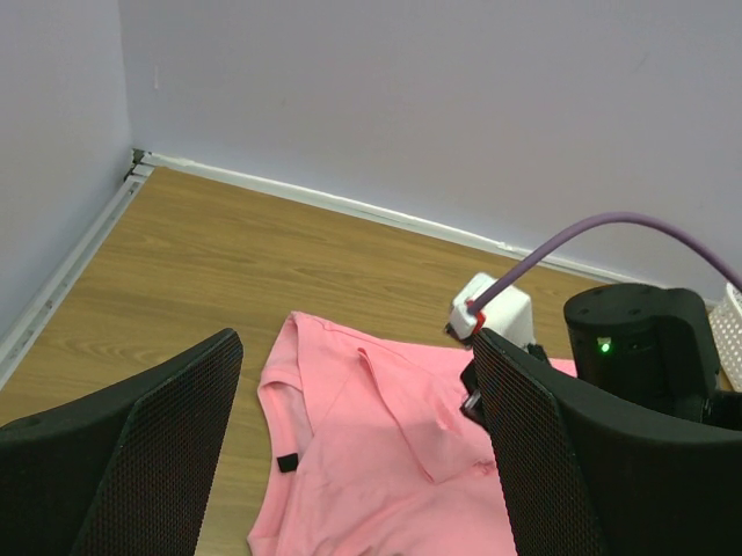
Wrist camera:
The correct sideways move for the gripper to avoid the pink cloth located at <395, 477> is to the left.
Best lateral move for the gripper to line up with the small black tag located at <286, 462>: left.
